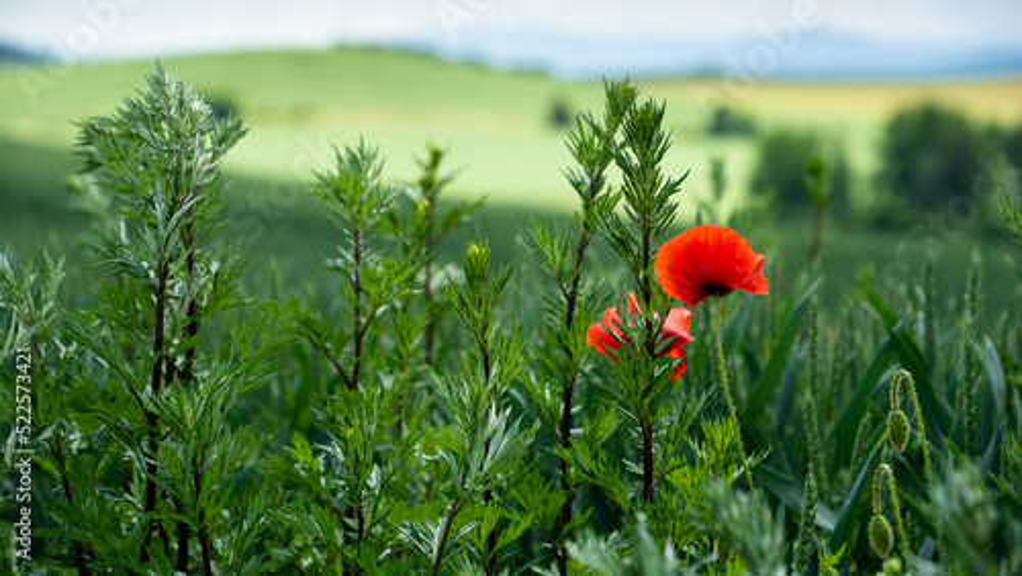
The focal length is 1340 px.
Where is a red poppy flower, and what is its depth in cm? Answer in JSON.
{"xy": [710, 264], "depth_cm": 89.0}
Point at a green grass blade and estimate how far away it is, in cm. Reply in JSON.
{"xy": [912, 364], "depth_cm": 119.0}
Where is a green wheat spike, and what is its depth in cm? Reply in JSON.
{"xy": [971, 358], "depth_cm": 107.0}
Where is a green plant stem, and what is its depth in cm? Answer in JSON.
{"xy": [150, 415], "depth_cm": 86.4}
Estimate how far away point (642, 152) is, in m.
0.808
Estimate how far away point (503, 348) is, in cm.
83.4
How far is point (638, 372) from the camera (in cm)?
81.9
